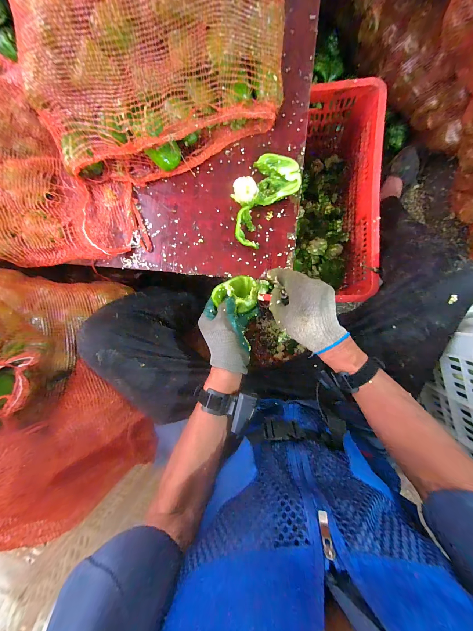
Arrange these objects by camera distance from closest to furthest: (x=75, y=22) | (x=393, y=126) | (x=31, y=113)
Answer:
(x=75, y=22), (x=31, y=113), (x=393, y=126)

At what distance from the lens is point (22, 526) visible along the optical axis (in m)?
0.48

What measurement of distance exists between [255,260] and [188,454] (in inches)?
15.04

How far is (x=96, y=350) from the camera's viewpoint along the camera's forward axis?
1.347 feet

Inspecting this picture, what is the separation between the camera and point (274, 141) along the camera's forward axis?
49.2 centimetres

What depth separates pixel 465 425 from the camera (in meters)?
0.41

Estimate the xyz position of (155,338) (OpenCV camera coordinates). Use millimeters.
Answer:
(-163, 46, 458)

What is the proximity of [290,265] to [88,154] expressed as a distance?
479 millimetres

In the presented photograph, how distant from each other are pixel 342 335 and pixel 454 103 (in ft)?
2.49

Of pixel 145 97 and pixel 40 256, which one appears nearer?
pixel 145 97

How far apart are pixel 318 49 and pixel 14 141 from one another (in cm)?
89.0

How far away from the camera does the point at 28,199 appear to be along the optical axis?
48.7cm

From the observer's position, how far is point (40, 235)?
0.50 m

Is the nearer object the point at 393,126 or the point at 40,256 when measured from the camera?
the point at 40,256

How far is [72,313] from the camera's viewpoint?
1.710ft

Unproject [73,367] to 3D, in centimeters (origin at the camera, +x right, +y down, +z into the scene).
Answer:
(-35.9, 11.4, 50.2)

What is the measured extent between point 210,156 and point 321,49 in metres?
0.61

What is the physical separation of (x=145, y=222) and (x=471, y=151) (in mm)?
870

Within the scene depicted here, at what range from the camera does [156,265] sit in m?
0.53

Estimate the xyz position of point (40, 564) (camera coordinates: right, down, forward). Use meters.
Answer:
(-0.389, 0.495, 0.453)

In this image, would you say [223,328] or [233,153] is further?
[233,153]

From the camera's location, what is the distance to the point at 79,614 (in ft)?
0.66

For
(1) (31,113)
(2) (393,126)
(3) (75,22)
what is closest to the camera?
(3) (75,22)
